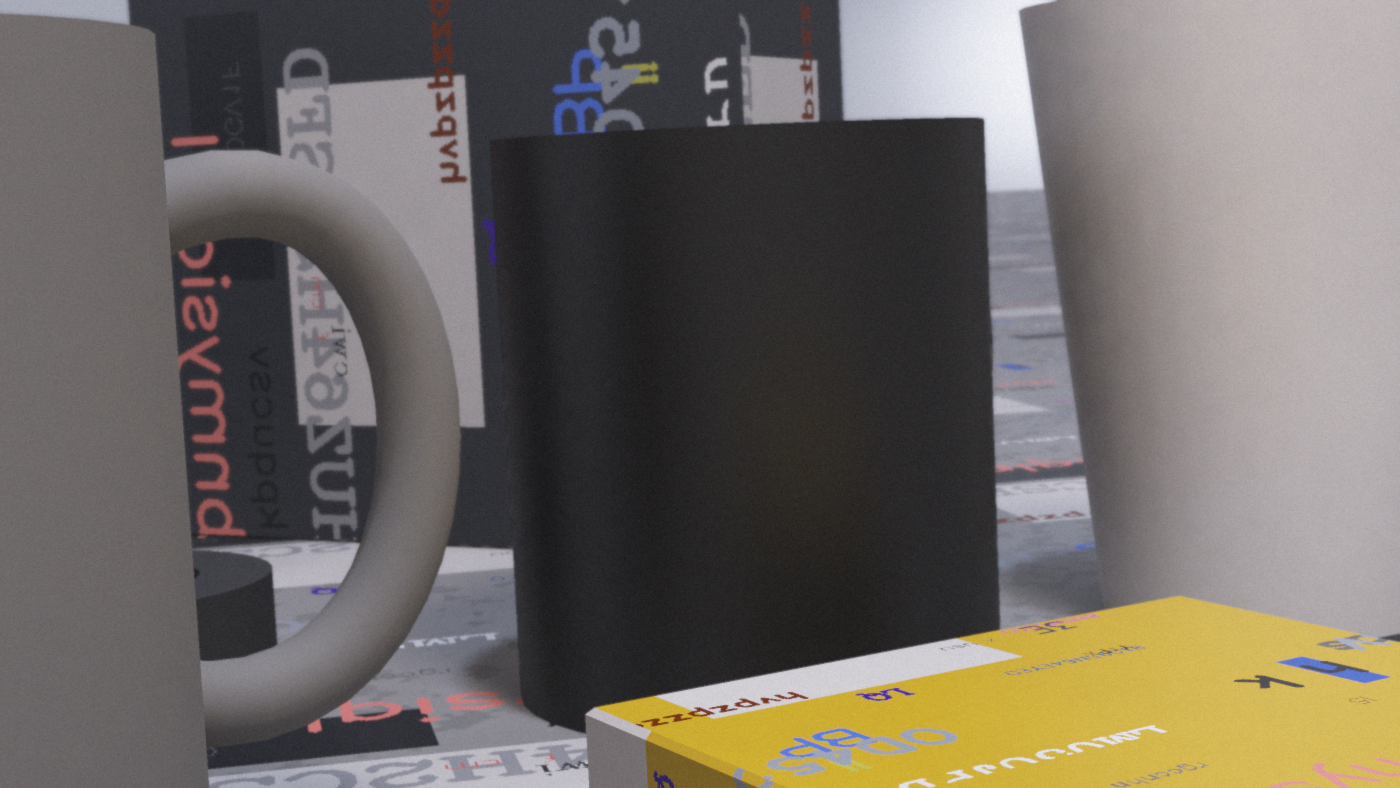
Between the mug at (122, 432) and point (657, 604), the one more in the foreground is the mug at (122, 432).
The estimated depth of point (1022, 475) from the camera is 21.2 inches.
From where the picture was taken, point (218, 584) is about 13.2 inches away.
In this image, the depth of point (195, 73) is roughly 19.1 inches.
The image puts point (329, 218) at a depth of 9.4 inches.
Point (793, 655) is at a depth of 11.6 inches.
